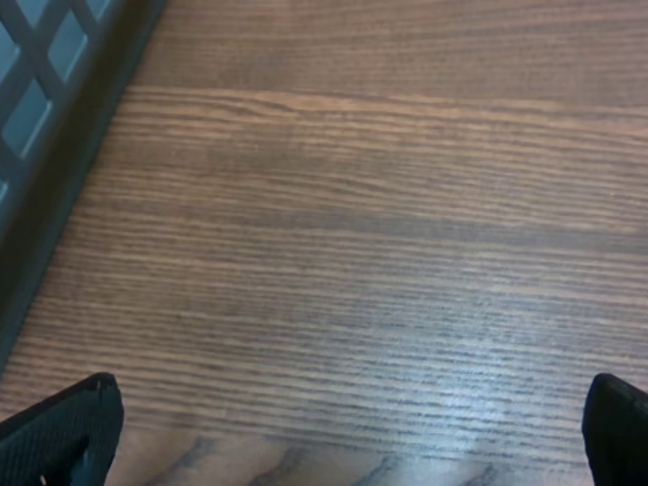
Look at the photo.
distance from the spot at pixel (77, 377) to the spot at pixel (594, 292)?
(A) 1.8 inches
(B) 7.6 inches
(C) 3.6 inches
(B)
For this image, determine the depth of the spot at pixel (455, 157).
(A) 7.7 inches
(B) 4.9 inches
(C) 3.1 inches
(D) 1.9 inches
(A)
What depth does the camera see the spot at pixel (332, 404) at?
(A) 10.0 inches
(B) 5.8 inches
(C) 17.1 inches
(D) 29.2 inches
(B)
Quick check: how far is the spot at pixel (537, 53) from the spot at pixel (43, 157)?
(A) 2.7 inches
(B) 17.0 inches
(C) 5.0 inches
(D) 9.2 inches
(D)
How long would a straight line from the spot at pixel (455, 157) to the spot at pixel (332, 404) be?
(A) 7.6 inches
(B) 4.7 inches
(B)
